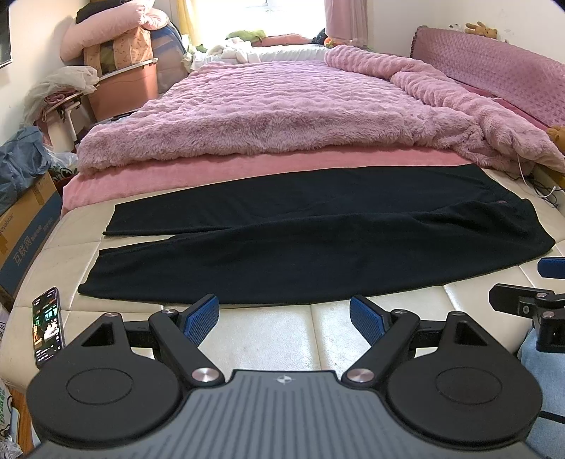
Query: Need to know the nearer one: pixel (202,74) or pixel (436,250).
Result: pixel (436,250)
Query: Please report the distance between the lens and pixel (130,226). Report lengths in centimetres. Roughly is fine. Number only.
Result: 45
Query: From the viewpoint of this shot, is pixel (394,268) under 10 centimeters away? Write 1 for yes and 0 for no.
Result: 0
